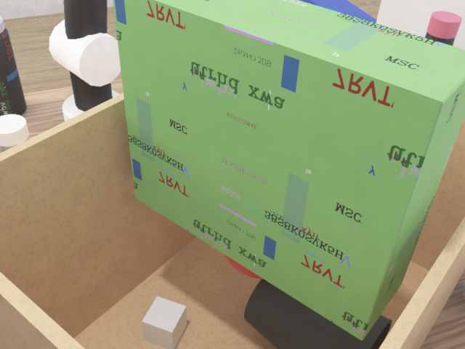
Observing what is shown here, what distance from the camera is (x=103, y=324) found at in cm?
48.1

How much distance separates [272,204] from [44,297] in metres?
0.22

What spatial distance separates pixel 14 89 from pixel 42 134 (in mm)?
420

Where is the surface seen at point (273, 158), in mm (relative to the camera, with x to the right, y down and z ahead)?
(24, -9, 292)

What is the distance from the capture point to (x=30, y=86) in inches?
92.92

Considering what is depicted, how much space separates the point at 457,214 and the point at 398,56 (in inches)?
11.92

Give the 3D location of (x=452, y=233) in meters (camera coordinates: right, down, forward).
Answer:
(0.221, 0.059, 0.509)

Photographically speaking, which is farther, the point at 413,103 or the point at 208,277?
the point at 208,277

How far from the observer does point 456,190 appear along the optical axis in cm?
48.4

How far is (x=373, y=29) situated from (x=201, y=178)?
147 millimetres

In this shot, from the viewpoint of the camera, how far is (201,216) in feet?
1.21

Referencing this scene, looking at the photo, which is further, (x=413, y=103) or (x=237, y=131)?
(x=237, y=131)

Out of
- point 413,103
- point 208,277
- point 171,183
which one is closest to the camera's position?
point 413,103

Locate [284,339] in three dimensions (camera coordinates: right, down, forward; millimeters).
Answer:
(43, 137, 421)

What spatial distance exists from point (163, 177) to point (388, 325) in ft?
0.76

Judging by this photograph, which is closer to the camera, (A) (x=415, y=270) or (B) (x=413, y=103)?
(B) (x=413, y=103)

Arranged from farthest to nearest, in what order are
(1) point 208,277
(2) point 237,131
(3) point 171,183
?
1. (1) point 208,277
2. (3) point 171,183
3. (2) point 237,131

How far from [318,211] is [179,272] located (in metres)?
0.28

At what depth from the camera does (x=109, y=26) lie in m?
2.91

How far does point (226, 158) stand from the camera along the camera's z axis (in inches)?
12.57

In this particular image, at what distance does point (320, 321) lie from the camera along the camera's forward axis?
0.41 m

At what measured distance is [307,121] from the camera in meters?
0.26

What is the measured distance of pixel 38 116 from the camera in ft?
2.46
